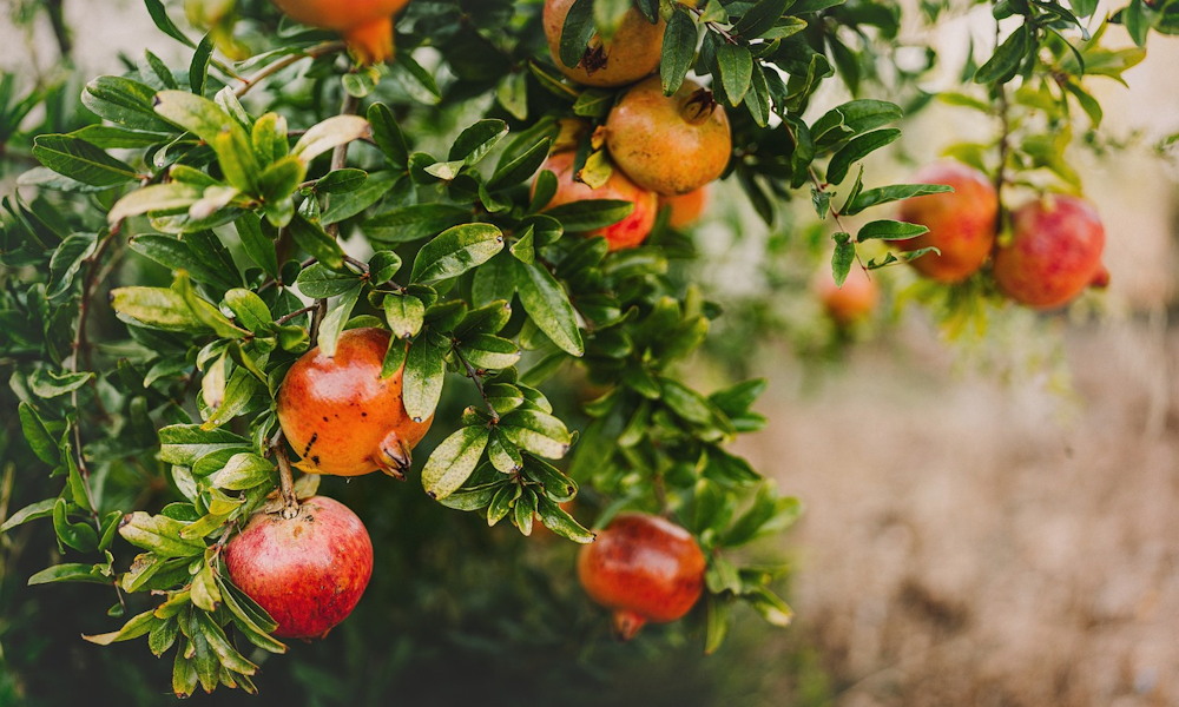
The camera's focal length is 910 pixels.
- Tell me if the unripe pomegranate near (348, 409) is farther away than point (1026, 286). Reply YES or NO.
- NO
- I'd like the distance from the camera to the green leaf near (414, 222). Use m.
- 0.518 meters
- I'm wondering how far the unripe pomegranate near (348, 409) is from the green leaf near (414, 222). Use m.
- 0.122 meters
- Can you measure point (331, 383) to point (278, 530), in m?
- 0.085 meters
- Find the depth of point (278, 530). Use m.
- 0.469 meters
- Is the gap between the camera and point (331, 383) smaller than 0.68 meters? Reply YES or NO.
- YES
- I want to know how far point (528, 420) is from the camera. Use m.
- 0.479 meters
